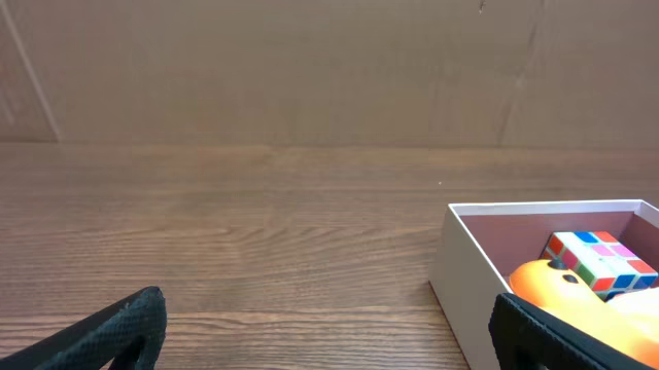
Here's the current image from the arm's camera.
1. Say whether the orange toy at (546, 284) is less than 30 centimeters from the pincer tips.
Yes
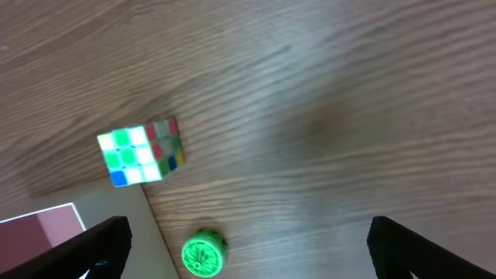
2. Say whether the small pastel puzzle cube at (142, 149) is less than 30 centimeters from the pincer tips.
Yes
